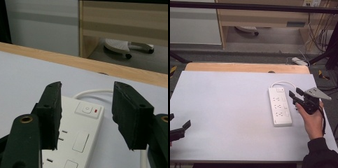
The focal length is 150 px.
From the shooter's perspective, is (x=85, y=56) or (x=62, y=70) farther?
(x=85, y=56)

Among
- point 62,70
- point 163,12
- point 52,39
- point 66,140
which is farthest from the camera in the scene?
point 52,39

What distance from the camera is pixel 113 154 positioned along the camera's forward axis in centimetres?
21.4

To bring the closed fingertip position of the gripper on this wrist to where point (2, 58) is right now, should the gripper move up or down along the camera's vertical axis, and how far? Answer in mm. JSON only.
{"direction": "up", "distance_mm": 83}

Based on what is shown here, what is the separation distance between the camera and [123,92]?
0.09m

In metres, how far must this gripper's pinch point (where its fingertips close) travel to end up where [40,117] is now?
0.05

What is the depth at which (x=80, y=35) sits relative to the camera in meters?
1.46

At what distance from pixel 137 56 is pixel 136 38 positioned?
0.53 metres

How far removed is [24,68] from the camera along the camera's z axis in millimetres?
394

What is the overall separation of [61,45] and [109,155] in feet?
4.84

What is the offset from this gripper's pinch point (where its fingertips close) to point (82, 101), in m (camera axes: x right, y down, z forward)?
(-0.003, 0.024, 0.147)

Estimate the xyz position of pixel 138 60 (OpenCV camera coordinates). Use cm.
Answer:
(61.0, -26.2, 174.0)

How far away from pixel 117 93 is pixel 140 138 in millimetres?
29

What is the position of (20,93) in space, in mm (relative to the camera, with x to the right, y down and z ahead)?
(-133, 20, 312)

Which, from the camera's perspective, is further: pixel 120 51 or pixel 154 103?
pixel 120 51

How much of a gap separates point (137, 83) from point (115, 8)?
43.15 inches

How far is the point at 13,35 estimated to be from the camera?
1.73 meters

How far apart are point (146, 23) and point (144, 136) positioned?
1.33m

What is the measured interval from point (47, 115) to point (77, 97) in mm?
221

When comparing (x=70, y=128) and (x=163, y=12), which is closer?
(x=70, y=128)

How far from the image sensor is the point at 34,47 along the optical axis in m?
1.72

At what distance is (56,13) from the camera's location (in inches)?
55.39

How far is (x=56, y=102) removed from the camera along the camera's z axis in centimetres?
8.1

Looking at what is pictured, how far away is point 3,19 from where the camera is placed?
1.41 metres

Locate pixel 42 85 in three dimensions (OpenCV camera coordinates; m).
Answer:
(-0.093, 0.004, 0.335)

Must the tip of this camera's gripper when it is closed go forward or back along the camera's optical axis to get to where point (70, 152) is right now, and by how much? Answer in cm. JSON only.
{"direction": "forward", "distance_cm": 7.5}

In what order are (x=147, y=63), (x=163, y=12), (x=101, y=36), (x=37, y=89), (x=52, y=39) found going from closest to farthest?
(x=37, y=89), (x=163, y=12), (x=101, y=36), (x=52, y=39), (x=147, y=63)
